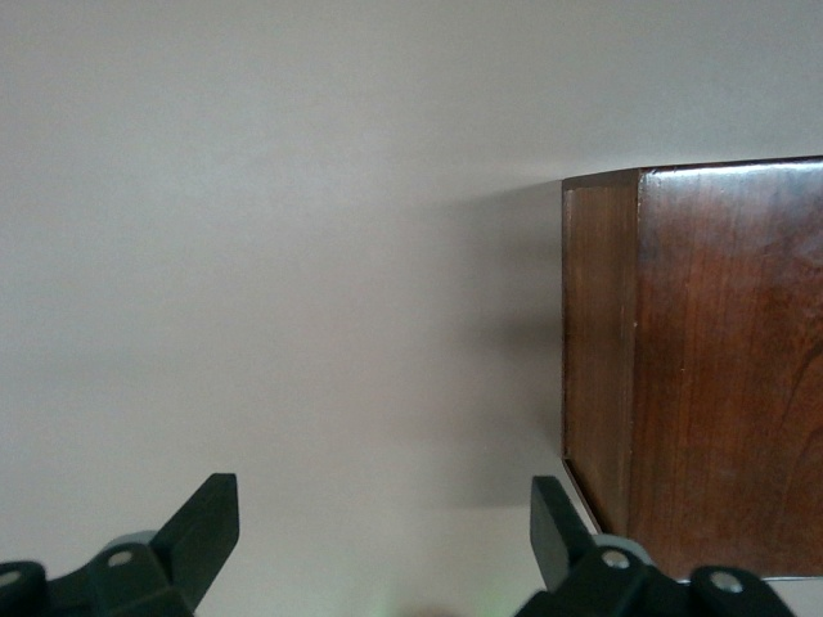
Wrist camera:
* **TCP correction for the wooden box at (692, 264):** right: 213 mm, up: 81 mm
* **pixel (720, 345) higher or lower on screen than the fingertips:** higher
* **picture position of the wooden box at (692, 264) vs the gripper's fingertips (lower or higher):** higher
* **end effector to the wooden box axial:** 207 mm
